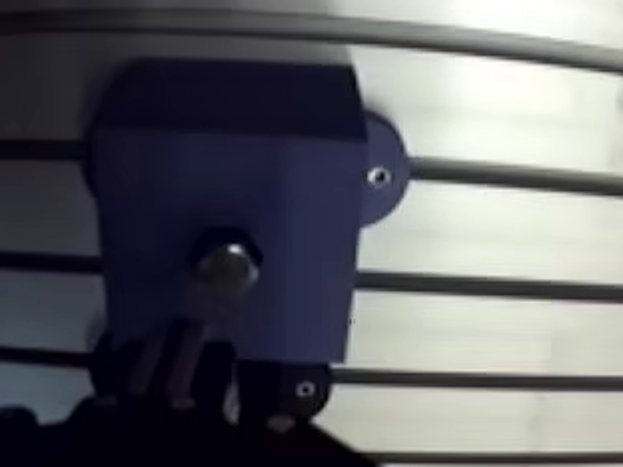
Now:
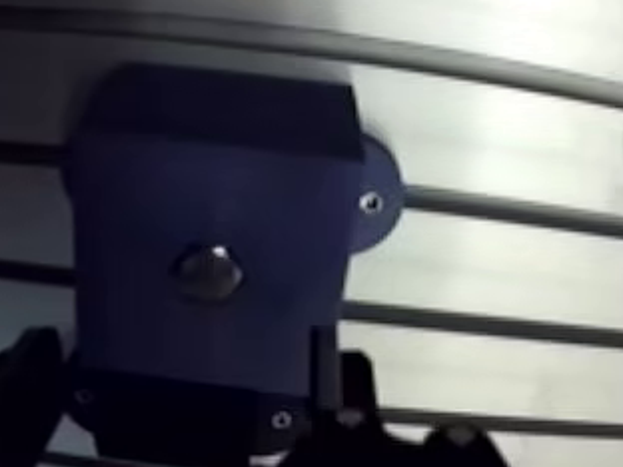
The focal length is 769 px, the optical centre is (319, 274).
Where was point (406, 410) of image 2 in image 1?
[423, 373]
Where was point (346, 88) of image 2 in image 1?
[347, 69]
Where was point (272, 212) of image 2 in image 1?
[283, 194]
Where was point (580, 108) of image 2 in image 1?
[573, 76]
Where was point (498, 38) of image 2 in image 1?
[490, 14]
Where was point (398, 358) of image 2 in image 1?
[411, 323]
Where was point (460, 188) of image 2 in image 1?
[462, 157]
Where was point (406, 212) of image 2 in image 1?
[412, 183]
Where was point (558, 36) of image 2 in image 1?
[547, 8]
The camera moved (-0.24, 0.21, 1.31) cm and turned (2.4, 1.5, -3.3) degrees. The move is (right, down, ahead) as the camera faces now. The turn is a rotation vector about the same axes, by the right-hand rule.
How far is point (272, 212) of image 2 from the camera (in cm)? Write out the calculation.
Match in image 1: (283, 194)
Lens distortion: small
Without the rotation = (283, 194) rotated by (-2.4, -1.5, 3.3) degrees = (267, 224)
Disparity in y = 224 - 212 = 12 px
Pixels from centre = 224 - 274 = -50 px
Depth = (focal length · move down - pixels from centre · move ahead) / disparity = (769 · 0.21 - (-50) · 1.31) / 12 = (161.49 - (-65.5)) / 12 = 226.99 / 12 = 18.9 cm
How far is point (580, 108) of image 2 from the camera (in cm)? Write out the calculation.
Match in image 1: (573, 76)
Lens distortion: too large to triangulate
Depth ≈ 25.2 cm
